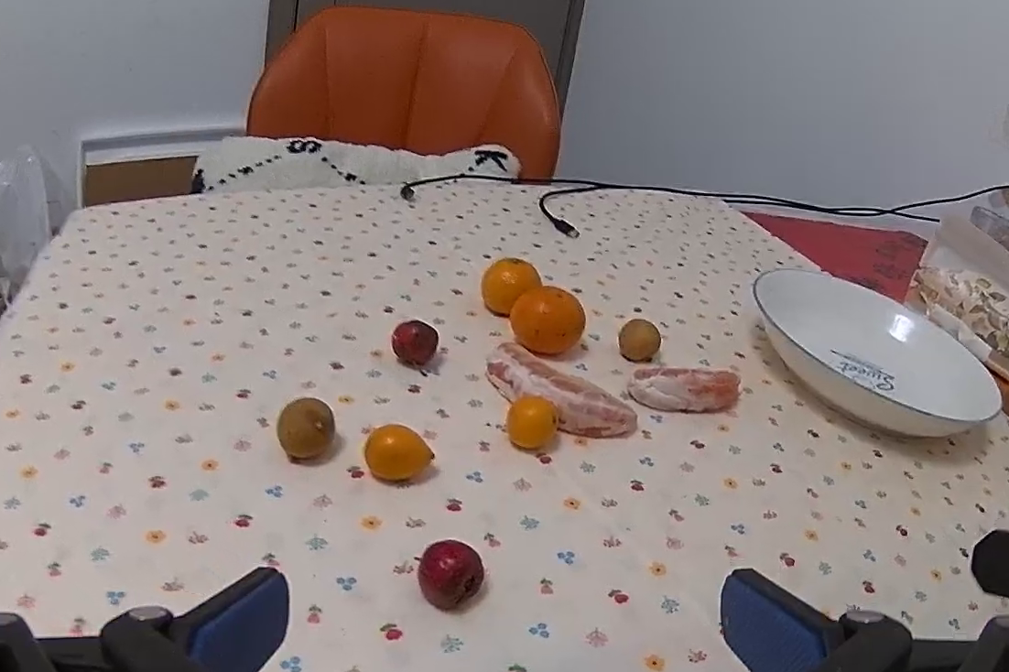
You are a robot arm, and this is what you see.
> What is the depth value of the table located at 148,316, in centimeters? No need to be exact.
Around 38 cm.
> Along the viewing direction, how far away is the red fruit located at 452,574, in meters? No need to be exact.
The red fruit located at 452,574 sits about 0.24 m away.
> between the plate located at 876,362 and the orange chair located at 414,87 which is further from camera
I'd go with the orange chair.
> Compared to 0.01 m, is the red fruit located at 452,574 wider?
yes
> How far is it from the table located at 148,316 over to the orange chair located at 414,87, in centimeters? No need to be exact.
Roughly 78 cm.
